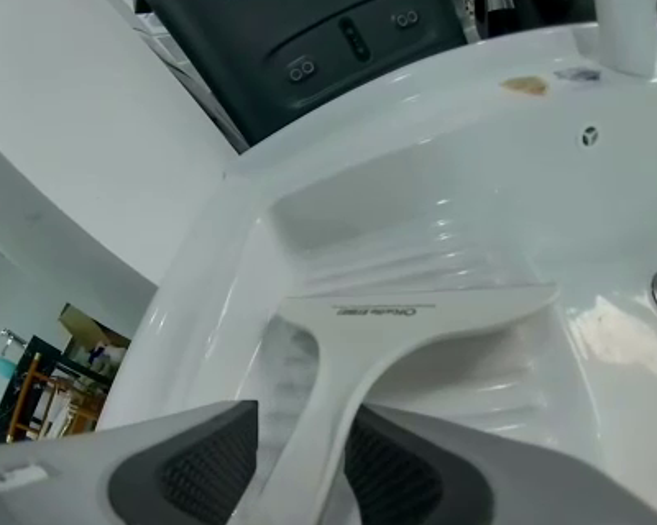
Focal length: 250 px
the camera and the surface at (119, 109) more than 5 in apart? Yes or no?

Yes.

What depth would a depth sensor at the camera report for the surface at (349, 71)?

~16.3 in.

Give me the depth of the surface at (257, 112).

~17.5 in.

